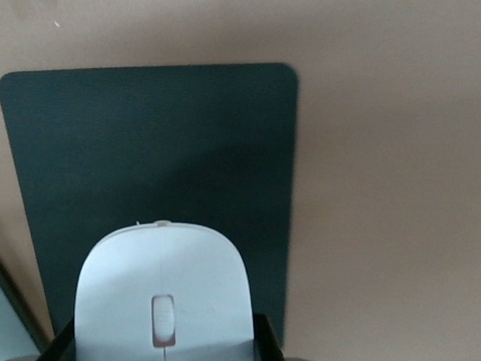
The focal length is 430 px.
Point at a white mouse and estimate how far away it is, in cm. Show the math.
Pixel: (164, 322)
Opposite edges: (74, 328), (252, 325)
Size in pixels = sqrt((252 - 74)**2 + (328 - 325)**2) = 178 px
Physical size ~ 5.9 cm
Distance = focal length * physical size / size in pixels = 430 * 5.9 / 178 = 14.3 cm
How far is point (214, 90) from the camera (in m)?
0.224
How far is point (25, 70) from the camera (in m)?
0.222
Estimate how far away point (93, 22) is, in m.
0.212
